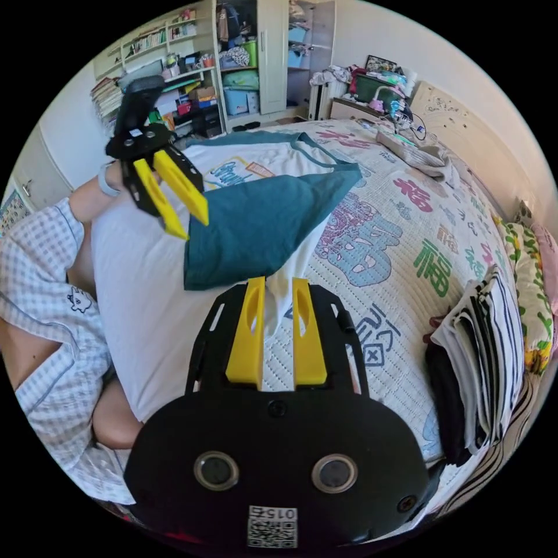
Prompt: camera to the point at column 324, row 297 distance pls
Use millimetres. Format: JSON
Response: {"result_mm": 96}

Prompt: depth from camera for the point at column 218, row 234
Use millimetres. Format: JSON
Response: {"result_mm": 196}

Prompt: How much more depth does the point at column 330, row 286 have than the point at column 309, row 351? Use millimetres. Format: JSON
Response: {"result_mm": 107}

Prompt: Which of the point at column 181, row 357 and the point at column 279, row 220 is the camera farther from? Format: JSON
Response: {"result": "point at column 279, row 220"}

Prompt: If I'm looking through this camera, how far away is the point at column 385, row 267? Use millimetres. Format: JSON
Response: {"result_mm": 183}

